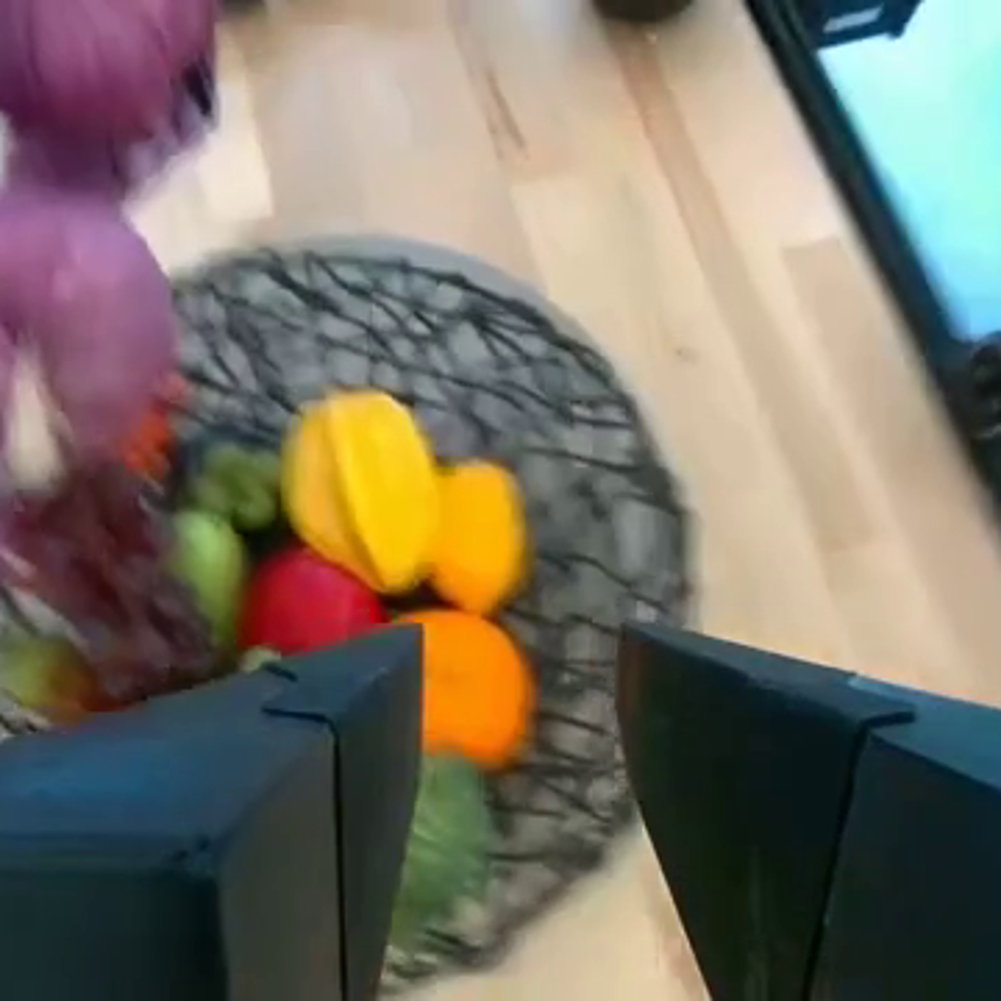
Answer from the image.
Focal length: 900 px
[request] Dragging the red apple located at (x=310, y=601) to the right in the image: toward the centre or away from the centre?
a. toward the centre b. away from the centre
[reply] a
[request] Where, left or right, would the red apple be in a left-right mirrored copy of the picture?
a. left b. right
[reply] b
